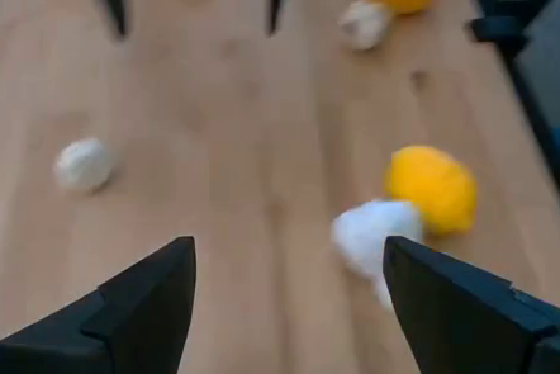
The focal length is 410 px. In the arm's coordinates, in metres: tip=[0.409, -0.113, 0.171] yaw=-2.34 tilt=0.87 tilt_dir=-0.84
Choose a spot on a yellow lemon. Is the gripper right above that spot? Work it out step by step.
Yellow lemon: at (428, 180)
Where the gripper would land: (249, 356)
Gap right in the picture ≈ 0.118 m
Gap up in the picture ≈ 0.103 m
Picture right, in the arm's axes = (cos(yaw), sin(yaw)) = (cos(-2.34), sin(-2.34)) = (-0.696, -0.718)
Picture up, in the arm's axes = (-sin(yaw), cos(yaw)) = (0.718, -0.696)
Move = gap right · picture right + gap up · picture up = 0.118 · (-0.696, -0.718) + 0.103 · (0.718, -0.696) = (-0.008, -0.156) m
Target = tip + move = (0.409, -0.113) + (-0.008, -0.156) = (0.401, -0.269) m
Length of the move = √((-0.008)² + (-0.156)²) = 0.156 m
Lined up (within 0.02 m)? 0.156 ≥ 0.02, so no
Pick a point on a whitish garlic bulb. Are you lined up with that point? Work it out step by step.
Whitish garlic bulb: at (366, 17)
Where the gripper would land: (249, 356)
Gap right in the picture ≈ 0.099 m
Gap up in the picture ≈ 0.267 m
Picture right, in the arm's axes = (cos(yaw), sin(yaw)) = (cos(-2.34), sin(-2.34)) = (-0.696, -0.718)
Picture up, in the arm's axes = (-sin(yaw), cos(yaw)) = (0.718, -0.696)
Move = gap right · picture right + gap up · picture up = 0.099 · (-0.696, -0.718) + 0.267 · (0.718, -0.696) = (0.123, -0.257) m
Target = tip + move = (0.409, -0.113) + (0.123, -0.257) = (0.532, -0.370) m
Length of the move = √(0.123² + (-0.257)²) = 0.285 m
Lined up (within 0.02 m)? 0.285 ≥ 0.02, so no
